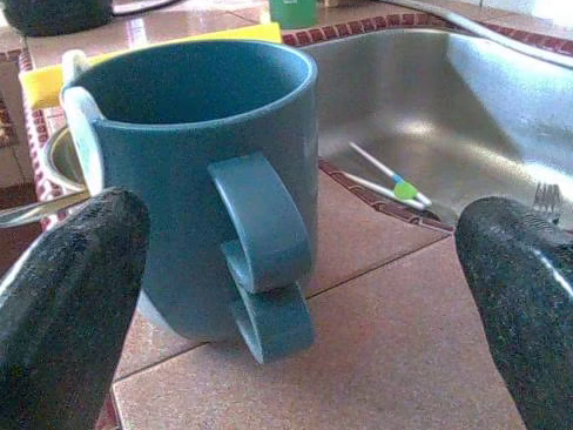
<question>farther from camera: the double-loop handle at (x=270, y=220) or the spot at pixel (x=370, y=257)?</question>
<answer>The spot at pixel (x=370, y=257)</answer>
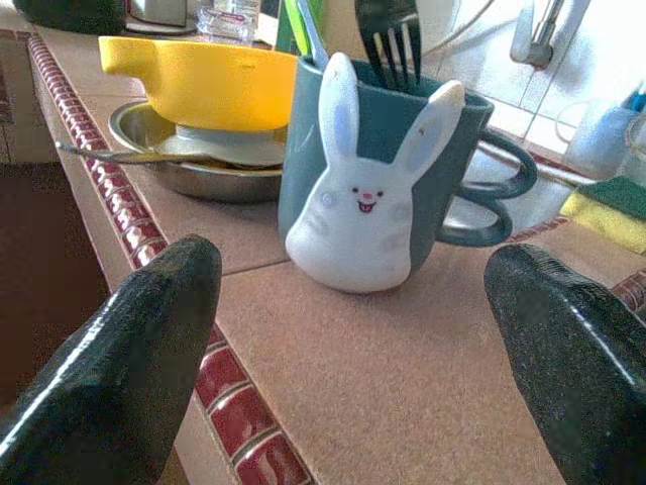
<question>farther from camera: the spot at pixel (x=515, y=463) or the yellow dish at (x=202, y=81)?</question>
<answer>The yellow dish at (x=202, y=81)</answer>
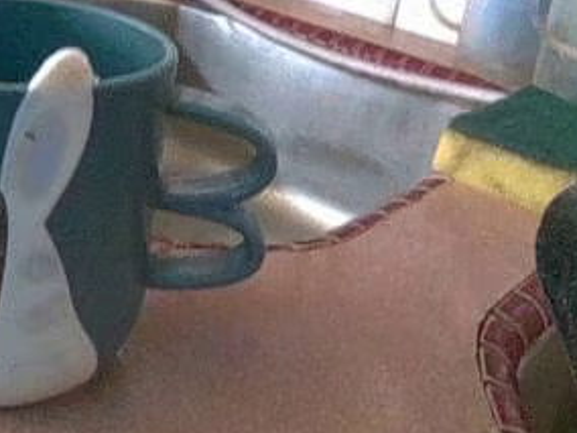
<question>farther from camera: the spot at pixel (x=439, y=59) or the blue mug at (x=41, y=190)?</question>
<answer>The spot at pixel (x=439, y=59)</answer>
